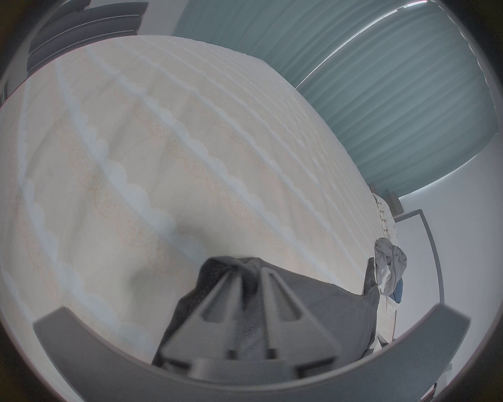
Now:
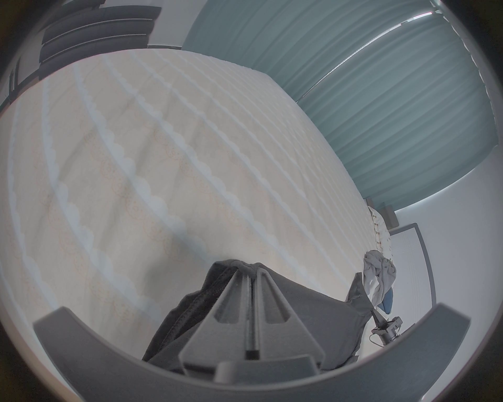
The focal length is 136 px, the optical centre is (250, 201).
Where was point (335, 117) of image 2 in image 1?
[335, 102]
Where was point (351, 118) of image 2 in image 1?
[352, 103]
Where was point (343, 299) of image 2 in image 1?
[360, 292]
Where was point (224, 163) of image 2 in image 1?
[223, 141]
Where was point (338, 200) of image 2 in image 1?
[347, 186]
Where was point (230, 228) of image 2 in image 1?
[236, 222]
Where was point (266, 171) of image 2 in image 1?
[273, 151]
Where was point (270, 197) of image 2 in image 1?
[281, 182]
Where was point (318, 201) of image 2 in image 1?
[330, 187]
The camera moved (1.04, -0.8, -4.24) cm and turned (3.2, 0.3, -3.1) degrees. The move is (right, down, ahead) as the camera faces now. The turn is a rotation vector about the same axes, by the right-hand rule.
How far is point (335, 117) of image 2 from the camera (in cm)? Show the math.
Same point in image 1: (335, 102)
Lens distortion: too large to triangulate
Depth ~ 100.8 cm
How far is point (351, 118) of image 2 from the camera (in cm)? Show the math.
Same point in image 1: (352, 103)
Lens distortion: too large to triangulate
Depth ~ 94.2 cm
